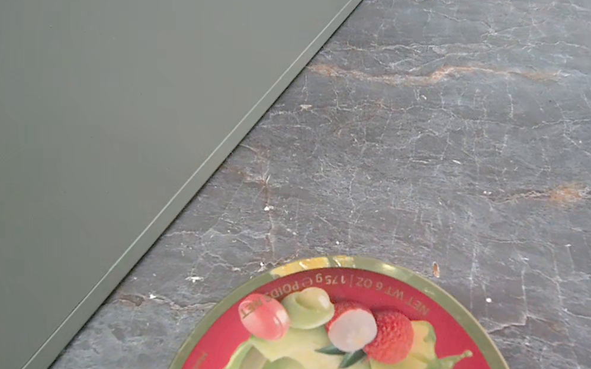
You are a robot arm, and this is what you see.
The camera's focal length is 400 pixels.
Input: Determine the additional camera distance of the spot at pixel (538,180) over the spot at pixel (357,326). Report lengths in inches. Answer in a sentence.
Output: The camera's distance to the spot at pixel (538,180) is greater than its distance to the spot at pixel (357,326) by 3.7 inches.
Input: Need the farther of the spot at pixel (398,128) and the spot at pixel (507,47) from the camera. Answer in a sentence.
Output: Of the spot at pixel (398,128) and the spot at pixel (507,47), the more remote from the camera is the spot at pixel (507,47).
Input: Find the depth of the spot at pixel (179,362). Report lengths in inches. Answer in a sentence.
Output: Seen from the camera, the spot at pixel (179,362) lies at a depth of 4.2 inches.
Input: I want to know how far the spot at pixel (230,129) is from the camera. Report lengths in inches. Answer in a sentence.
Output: Relative to the camera, the spot at pixel (230,129) sits at a depth of 8.9 inches.
